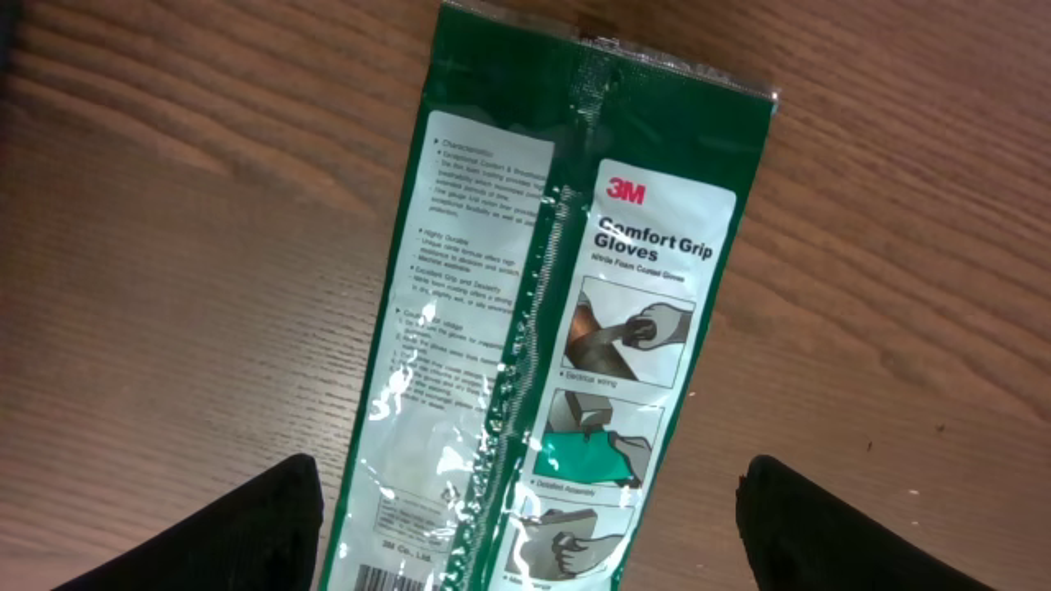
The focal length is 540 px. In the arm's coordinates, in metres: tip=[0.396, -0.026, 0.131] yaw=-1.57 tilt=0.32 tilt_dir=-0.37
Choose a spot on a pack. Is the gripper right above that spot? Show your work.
Pack: at (588, 140)
Spot straight below the gripper: (490, 332)
Offset right in the picture ≈ 0.039 m
Offset up in the picture ≈ 0.076 m
Picture right, in the arm's axes = (cos(yaw), sin(yaw)) = (cos(-1.57), sin(-1.57)) = (0.001, -1.000)
Picture up, in the arm's axes = (-sin(yaw), cos(yaw)) = (1.000, 0.001)
Move = offset right × picture right + offset up × picture up = 0.039 × (0.001, -1.000) + 0.076 × (1.000, 0.001) = (0.076, -0.039) m
New position = tip + move = (0.396, -0.026) + (0.076, -0.039) = (0.472, -0.065) m
Distance to move = √(0.076² + (-0.039)²) = 0.085 m
Lined up (within 0.02 m)? 0.085 ≥ 0.02, so no
